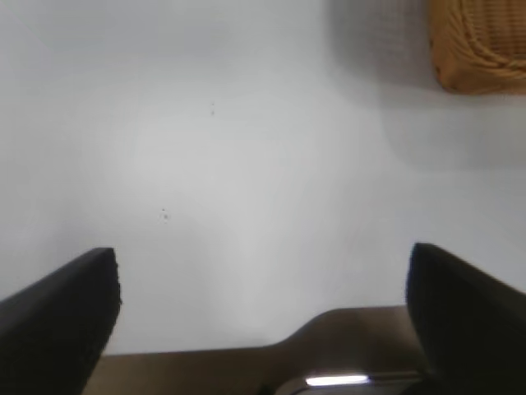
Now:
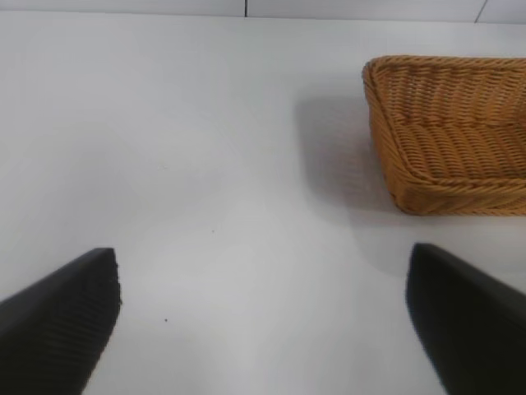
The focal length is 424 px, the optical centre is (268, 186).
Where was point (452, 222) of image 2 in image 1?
[501, 104]
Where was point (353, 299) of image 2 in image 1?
[373, 193]
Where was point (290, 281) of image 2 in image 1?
[303, 171]
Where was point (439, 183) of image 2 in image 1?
[507, 65]
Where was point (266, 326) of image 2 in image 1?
[274, 220]
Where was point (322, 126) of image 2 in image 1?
out of view
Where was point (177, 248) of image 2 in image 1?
[173, 125]
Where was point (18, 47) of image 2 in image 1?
out of view
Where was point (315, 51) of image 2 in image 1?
out of view
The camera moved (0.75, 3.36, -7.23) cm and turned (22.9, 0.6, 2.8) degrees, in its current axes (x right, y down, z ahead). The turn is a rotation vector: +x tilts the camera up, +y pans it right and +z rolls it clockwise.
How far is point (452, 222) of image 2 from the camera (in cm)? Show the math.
In image 1: (501, 104)
Lens distortion: small
With the camera's turn undone = (501, 104) rotated by (-22.9, -0.6, -2.8) degrees = (495, 264)
Shift in x = 495 - 452 = 43 px
Pixels from centre = 495 - 268 = 227 px
Depth = (focal length * move right - pixels from centre * move ahead) / shift = (424 * 0.75 - 227 * (-7.23)) / 43 = (318 - (-1641.21)) / 43 = 1959.21 / 43 = 45.6 cm
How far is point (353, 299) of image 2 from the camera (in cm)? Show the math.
In image 1: (373, 193)
Lens distortion: small
With the camera's turn undone = (373, 193) rotated by (-22.9, -0.6, -2.8) degrees = (382, 367)
Shift in y = 367 - 299 = 68 px
Pixels from centre = 367 - 186 = 181 px
Depth = (focal length * move down - pixels from centre * move ahead) / shift = (424 * 3.36 - 181 * (-7.23)) / 68 = (1424.64 - (-1308.63)) / 68 = 2733.27 / 68 = 40.2 cm
